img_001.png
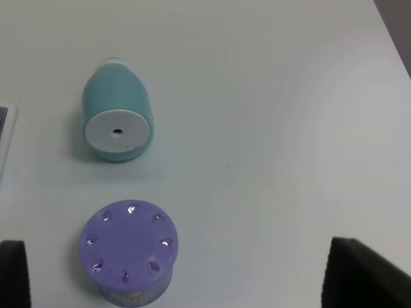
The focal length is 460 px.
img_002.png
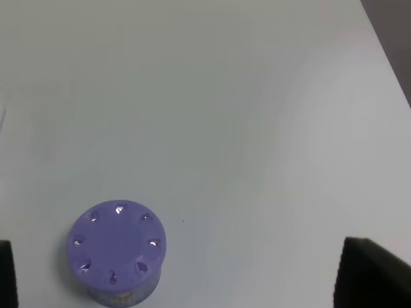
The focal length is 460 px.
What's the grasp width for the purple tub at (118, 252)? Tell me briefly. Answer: My estimate is 7.4 centimeters.
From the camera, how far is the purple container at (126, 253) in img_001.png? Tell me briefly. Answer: I'd say 34.7 centimeters.
